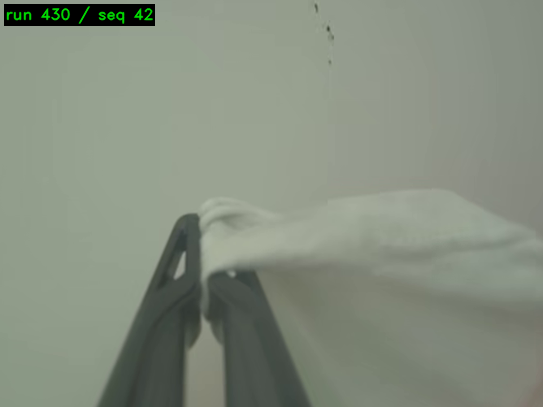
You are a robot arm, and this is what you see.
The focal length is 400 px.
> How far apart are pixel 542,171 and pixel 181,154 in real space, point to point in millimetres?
231
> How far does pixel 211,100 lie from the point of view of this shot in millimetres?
254
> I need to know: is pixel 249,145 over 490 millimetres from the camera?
Nope
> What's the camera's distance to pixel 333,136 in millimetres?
250
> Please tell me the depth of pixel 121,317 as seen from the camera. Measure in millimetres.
229
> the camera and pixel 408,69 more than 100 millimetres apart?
Yep
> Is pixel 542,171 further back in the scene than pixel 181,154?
Yep
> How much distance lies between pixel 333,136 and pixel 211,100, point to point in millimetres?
81
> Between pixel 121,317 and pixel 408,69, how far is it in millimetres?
235
